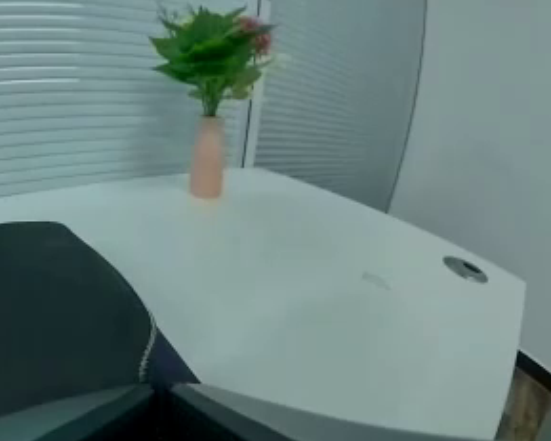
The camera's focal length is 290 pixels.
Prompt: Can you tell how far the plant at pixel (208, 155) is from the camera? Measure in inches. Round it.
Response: 18

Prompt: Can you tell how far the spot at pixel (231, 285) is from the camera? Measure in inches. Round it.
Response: 11

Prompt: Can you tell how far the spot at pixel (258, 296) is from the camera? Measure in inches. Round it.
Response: 10

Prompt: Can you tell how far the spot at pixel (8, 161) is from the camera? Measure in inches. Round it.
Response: 14

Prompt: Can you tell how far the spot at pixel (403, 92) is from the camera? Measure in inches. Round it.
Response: 54

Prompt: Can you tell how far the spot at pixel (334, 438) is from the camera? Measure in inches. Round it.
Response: 3

